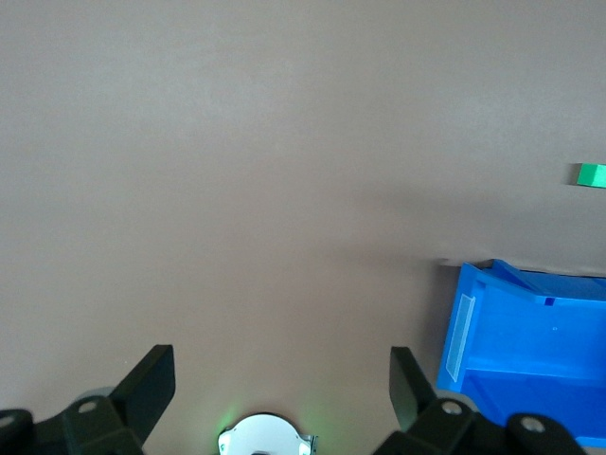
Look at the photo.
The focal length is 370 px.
Query: From the camera, how far is the point at (199,232) (meters)?
Result: The point at (199,232) sits about 0.643m away.
Query: From the point at (287,152), how far is the point at (506,324) (meters)?
Result: Estimated: 0.506m.
Query: How far off is the point at (428,146) from whoever took this picture (meters)?
Result: 0.598m or so.
Query: how far is it the point at (492,33) to the point at (561,175)
(Unit: meters)
Result: approx 0.256m
Query: Find the depth of the point at (250,51). (Unit: meters)
Result: The depth is 0.567m.
Query: Judging from the image, how far is the point at (428,146) from the point at (250,51) (meters)?
Result: Straight line: 0.320m.
Query: What's the depth to the point at (287,152) (meters)?
Result: Its depth is about 0.605m.
